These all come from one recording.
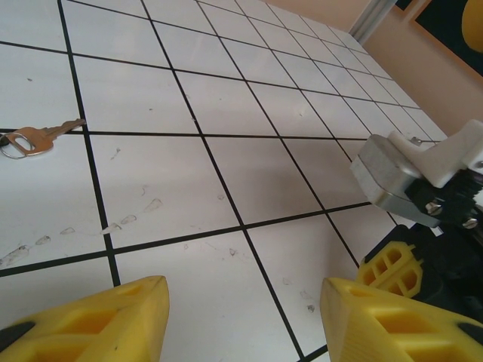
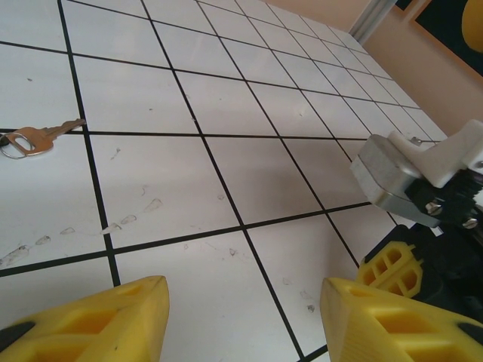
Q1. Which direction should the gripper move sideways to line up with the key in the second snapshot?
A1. Left.

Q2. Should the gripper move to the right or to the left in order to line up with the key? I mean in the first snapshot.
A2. Left.

